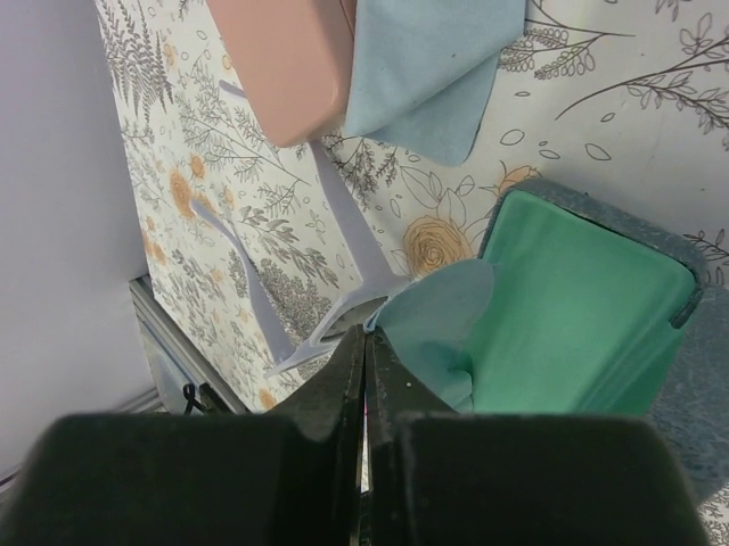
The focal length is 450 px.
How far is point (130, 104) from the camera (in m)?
0.40
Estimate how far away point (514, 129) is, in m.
0.16
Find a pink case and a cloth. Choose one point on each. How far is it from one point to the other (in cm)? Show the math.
Pink case: pixel (289, 46), depth ≈ 18.4 cm
Cloth: pixel (426, 54), depth ≈ 16.2 cm
Difference in the image plane ≈ 5.6 cm
Depth difference = 18.4 - 16.2 = 2.2 cm
Straight-line distance = sqrt(difference in the image plane^2 + depth difference^2) = sqrt(5.6^2 + 2.2^2) = 6.0 cm
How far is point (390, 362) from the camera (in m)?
0.10
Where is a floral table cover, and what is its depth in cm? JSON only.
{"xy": [608, 105], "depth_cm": 13.8}
